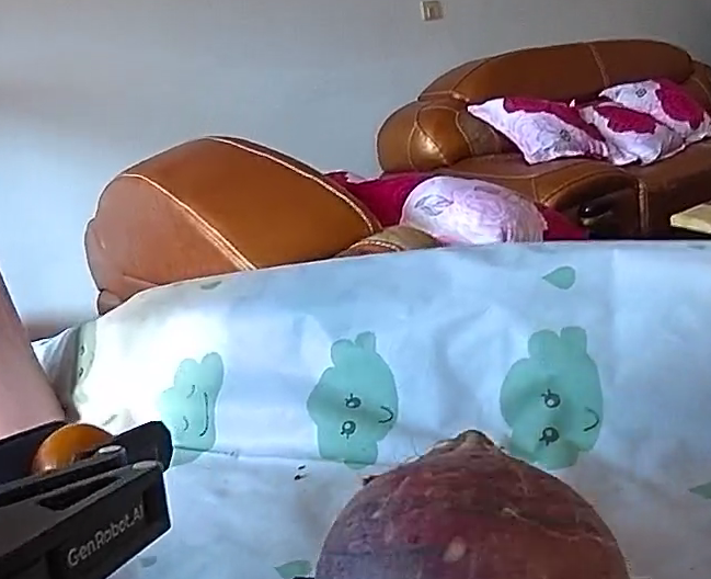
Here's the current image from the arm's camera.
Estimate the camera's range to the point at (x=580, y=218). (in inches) 80.2in or so.
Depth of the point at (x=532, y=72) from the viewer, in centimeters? 275.7cm.
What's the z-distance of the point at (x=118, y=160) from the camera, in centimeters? It's 226.4cm away.
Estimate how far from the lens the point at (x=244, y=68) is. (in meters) Approximately 2.430m.
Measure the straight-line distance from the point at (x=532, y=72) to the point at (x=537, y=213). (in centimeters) 157.9cm or so.
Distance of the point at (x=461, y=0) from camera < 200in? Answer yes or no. yes
